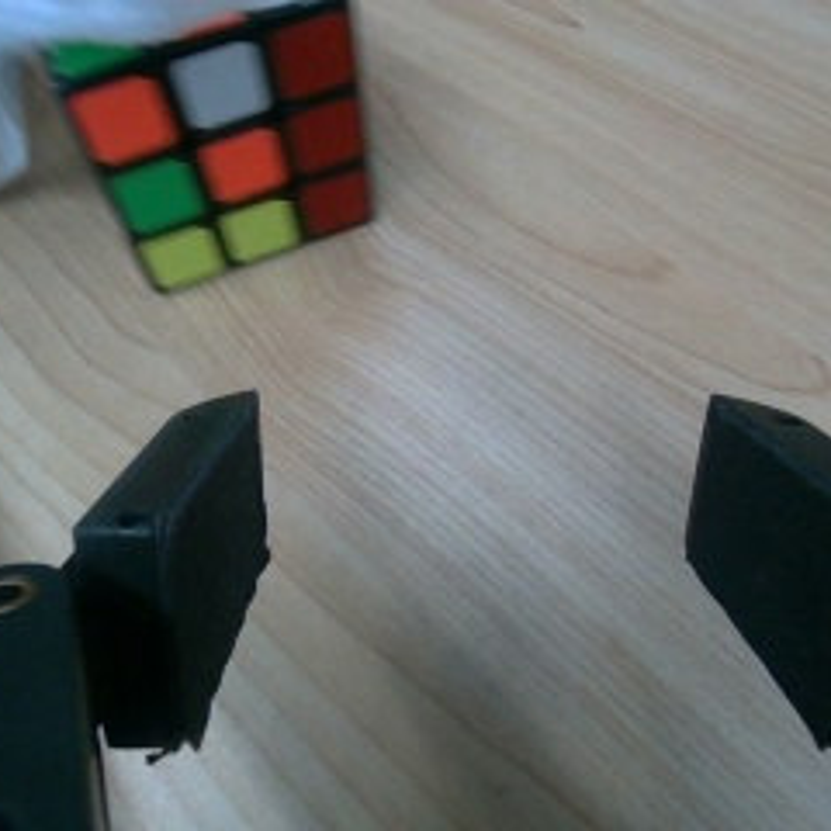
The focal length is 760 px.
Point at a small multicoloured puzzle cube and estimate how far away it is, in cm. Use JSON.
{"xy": [212, 112], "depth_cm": 15.1}
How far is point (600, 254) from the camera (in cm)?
17.3
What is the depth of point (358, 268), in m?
0.18
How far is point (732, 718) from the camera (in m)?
0.12
